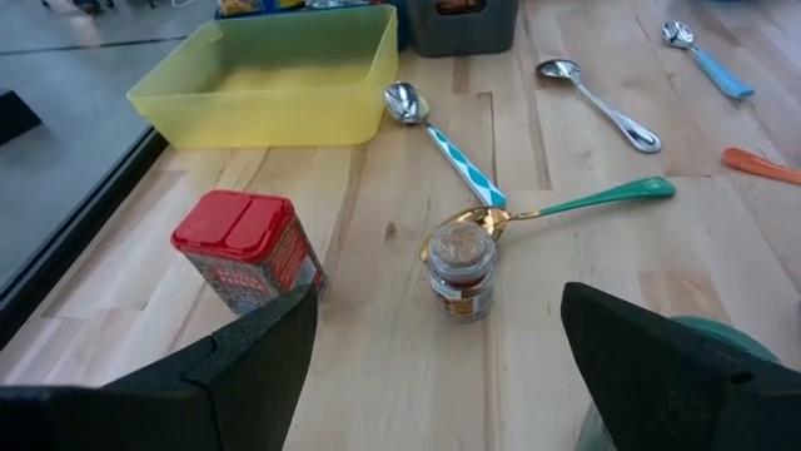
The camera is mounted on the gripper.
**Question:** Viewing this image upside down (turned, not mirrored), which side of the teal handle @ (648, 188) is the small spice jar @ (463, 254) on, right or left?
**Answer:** right

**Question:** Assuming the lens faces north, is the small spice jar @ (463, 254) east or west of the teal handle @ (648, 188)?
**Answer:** west

